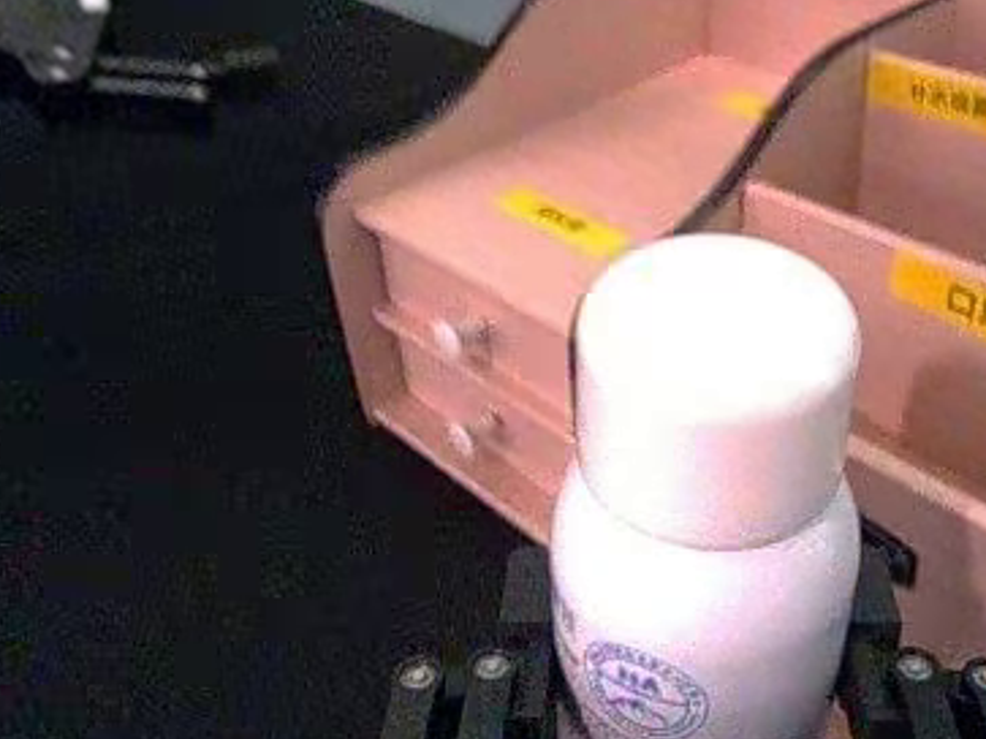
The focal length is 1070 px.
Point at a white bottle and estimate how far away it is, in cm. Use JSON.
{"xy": [702, 550], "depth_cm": 12.4}
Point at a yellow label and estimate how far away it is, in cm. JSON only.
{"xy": [919, 283], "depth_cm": 26.4}
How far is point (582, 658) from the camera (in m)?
0.137
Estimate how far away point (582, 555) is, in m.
0.132
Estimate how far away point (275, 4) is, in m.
0.772
